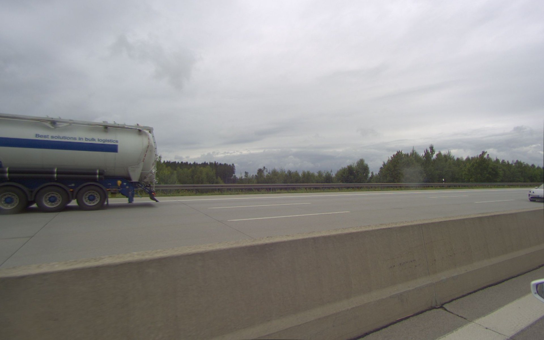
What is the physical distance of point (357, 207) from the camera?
13.9 metres

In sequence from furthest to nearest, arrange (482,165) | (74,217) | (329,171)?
1. (329,171)
2. (482,165)
3. (74,217)

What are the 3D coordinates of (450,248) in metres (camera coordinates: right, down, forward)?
(2.29, 0.95, 3.62)

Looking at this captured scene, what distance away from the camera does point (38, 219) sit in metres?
9.22

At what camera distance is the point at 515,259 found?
175 inches

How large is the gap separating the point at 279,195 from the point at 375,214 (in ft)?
27.9

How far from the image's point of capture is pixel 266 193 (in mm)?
20799

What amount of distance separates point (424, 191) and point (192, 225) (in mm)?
24072

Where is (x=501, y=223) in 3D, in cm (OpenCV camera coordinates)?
(361, 78, 444)

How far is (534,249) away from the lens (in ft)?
16.0

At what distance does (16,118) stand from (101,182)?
378 cm

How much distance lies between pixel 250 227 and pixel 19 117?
1030 cm

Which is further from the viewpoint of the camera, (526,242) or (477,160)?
(477,160)

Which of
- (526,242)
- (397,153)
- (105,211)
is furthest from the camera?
(397,153)

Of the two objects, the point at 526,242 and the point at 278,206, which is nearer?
the point at 526,242

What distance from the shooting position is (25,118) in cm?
1112

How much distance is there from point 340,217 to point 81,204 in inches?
454

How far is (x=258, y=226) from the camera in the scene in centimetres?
880

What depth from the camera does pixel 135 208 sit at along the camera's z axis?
12159mm

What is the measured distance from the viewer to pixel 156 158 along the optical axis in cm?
1328

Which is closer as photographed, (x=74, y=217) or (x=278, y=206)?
(x=74, y=217)

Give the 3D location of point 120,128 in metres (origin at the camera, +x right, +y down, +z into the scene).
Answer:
(-7.02, -1.91, 12.77)

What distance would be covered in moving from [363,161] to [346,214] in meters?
71.1
